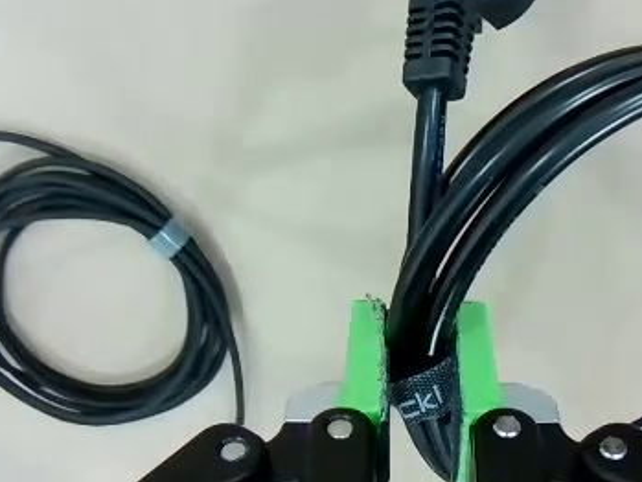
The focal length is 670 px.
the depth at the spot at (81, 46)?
25.5 centimetres
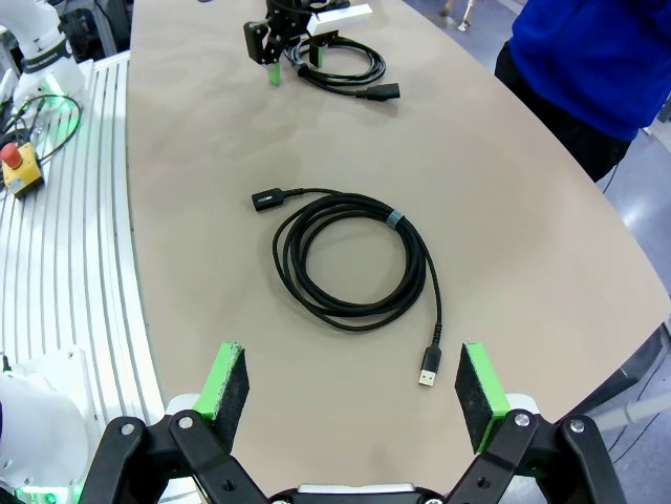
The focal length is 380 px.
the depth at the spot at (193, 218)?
38.2 centimetres
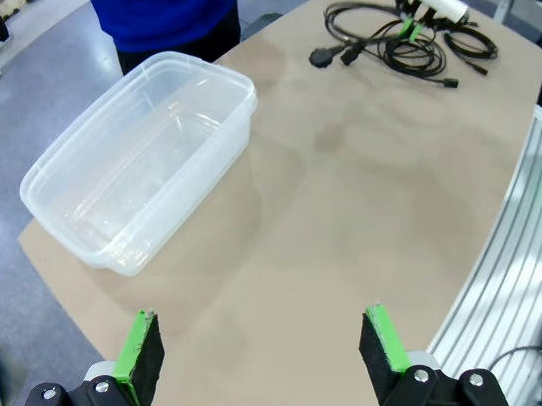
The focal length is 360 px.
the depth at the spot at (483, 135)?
58.3 centimetres
